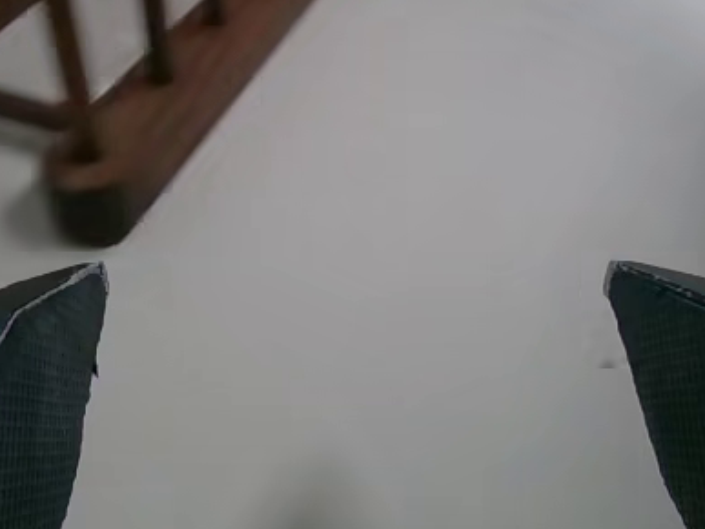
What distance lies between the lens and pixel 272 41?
254mm

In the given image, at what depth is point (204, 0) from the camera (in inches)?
9.26

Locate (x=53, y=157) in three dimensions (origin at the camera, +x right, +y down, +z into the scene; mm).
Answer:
(-80, -28, 185)

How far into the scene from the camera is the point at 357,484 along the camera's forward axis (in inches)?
5.73

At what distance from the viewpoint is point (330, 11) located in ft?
0.91

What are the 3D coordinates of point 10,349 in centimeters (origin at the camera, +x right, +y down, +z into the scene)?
(-3.5, 0.9, 7.0)

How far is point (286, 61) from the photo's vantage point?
0.832 ft

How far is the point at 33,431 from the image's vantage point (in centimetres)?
7.4

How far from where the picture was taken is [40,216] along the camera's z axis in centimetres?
19.0

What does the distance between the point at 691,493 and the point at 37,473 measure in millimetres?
73

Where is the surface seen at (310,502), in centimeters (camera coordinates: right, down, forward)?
(-0.8, 4.6, 14.2)

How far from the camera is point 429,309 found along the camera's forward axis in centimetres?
17.7

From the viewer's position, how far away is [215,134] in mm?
222
